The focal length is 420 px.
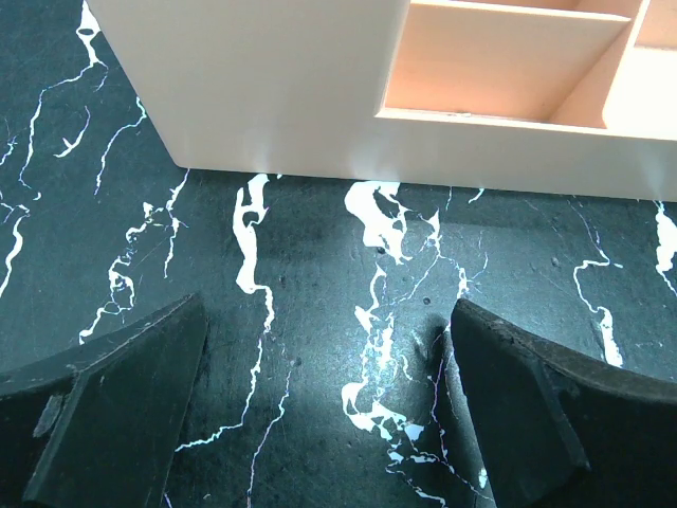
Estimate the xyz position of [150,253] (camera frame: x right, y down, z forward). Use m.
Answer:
(-0.071, -0.001, 0.163)

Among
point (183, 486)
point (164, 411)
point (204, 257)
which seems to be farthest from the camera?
point (204, 257)

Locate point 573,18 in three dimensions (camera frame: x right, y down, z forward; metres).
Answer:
(0.079, -0.078, 0.134)

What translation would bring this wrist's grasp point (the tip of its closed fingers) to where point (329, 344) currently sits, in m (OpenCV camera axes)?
(0.001, 0.013, 0.004)

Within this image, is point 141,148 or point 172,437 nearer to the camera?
point 172,437

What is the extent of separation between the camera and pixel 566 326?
16.0cm

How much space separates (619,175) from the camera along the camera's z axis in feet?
0.543

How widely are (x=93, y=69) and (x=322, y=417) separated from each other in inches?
7.35

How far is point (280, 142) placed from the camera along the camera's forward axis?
15.6 cm

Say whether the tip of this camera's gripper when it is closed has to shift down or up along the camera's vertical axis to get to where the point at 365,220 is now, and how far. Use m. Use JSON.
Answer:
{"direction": "up", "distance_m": 0.034}

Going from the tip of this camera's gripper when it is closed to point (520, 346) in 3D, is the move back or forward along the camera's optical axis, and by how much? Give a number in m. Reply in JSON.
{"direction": "back", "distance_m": 0.052}

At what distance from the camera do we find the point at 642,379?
80 millimetres

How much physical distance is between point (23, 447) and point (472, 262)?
0.493 feet

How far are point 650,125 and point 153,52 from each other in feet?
0.613

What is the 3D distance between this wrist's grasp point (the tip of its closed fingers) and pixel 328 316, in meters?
0.009

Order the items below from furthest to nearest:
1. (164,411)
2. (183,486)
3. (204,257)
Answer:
(204,257) → (183,486) → (164,411)

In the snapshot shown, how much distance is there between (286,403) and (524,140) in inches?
4.98

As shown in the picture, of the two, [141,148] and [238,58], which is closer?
[238,58]

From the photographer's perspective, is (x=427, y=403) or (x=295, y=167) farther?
(x=295, y=167)

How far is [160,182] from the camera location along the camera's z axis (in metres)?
0.174

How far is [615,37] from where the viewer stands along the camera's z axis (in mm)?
138

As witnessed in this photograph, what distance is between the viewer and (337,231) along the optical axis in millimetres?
170

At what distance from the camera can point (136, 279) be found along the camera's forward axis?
0.520 feet

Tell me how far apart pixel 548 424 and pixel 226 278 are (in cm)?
11.7

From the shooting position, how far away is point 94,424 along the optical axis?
0.082 m

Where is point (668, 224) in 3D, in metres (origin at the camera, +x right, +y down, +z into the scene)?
(0.147, -0.014, 0.179)

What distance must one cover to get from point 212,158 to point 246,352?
0.259 ft
